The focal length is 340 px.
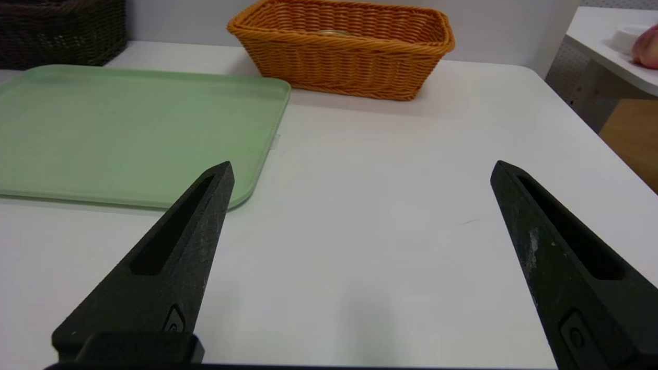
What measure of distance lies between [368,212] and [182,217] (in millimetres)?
226

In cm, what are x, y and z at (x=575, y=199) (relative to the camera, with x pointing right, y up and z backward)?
(24.1, -1.4, -32.6)

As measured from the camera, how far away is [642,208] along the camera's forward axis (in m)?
0.320

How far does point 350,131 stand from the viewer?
407mm

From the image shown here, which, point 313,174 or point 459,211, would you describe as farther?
point 313,174

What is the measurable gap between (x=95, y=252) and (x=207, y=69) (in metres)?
0.355

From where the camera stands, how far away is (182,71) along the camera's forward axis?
52.5 centimetres

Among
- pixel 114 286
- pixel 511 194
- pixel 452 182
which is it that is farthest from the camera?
pixel 452 182

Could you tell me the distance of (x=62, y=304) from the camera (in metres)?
0.229

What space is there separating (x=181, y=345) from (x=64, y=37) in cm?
58.3

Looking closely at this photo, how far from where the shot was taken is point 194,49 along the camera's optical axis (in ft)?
1.966

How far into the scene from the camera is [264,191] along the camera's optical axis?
1.055 feet

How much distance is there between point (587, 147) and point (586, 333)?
0.423 m

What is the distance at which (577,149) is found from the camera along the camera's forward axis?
395mm

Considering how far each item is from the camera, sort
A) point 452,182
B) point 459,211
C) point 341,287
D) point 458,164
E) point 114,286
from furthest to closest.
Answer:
point 458,164, point 452,182, point 459,211, point 341,287, point 114,286

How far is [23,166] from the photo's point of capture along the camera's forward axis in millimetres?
335

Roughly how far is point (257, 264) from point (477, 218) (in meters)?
0.195

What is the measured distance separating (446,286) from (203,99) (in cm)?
37.7

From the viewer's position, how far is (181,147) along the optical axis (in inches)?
14.48

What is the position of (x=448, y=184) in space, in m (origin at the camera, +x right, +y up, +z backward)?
(0.119, 0.000, -0.337)

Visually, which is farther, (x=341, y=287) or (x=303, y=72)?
(x=303, y=72)

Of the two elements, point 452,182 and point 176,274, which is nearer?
point 176,274

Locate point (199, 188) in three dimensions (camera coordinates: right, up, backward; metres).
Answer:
(-0.039, -0.001, -0.102)
